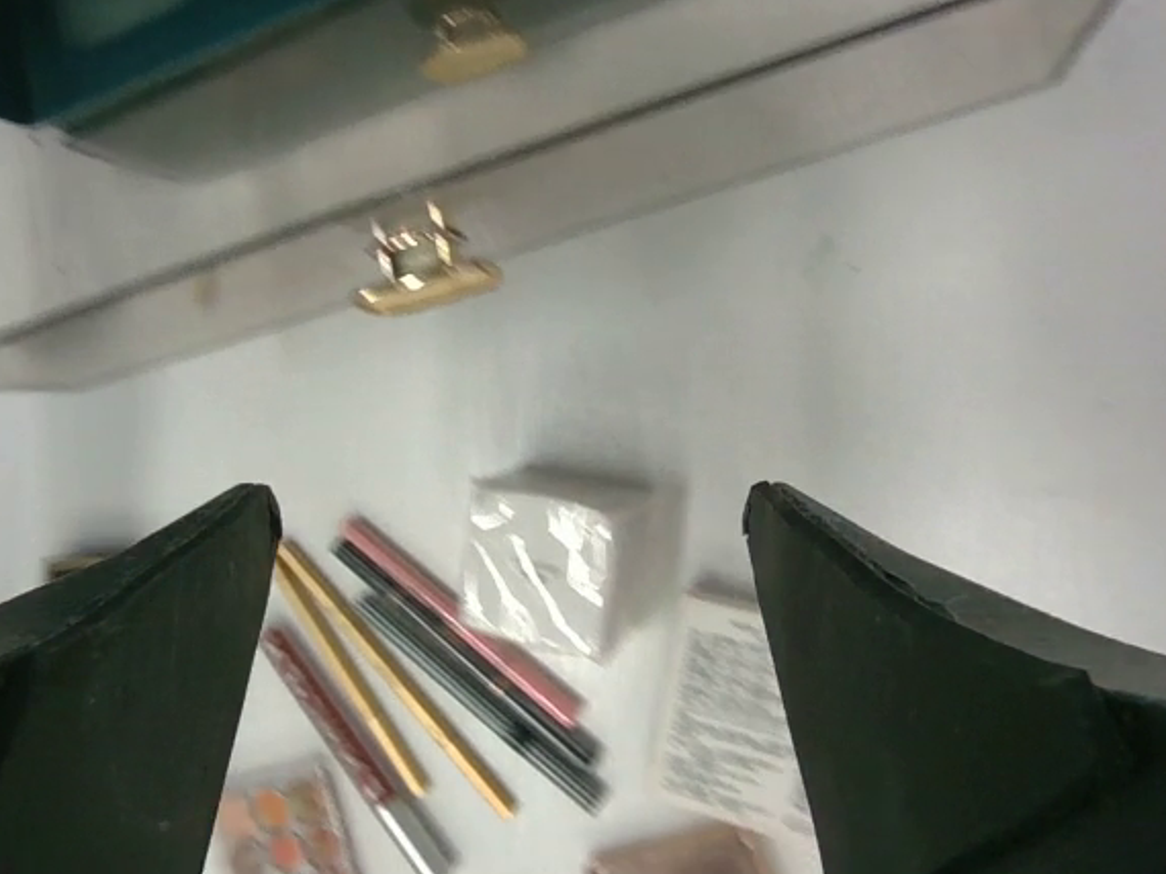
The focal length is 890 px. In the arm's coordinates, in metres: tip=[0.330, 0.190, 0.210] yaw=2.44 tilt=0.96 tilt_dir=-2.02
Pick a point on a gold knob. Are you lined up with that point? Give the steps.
Gold knob: pixel (434, 275)
Where the gripper would land if lowered vertically: (691, 459)
Error right in the picture ≈ -0.046 m
Error up in the picture ≈ 0.053 m
Picture right, in the arm's axes = (cos(yaw), sin(yaw)) = (cos(2.44), sin(2.44)) = (-0.764, 0.645)
Picture up, in the arm's axes = (-sin(yaw), cos(yaw)) = (-0.645, -0.764)
Move = error right · picture right + error up · picture up = -0.046 · (-0.764, 0.645) + 0.053 · (-0.645, -0.764) = (0.001, -0.070) m
Goal = tip + move = (0.330, 0.190) + (0.001, -0.070) = (0.331, 0.120) m
Distance to move = √(0.001² + (-0.070)²) = 0.070 m
Lined up (within 0.02 m)? 0.070 ≥ 0.02, so no
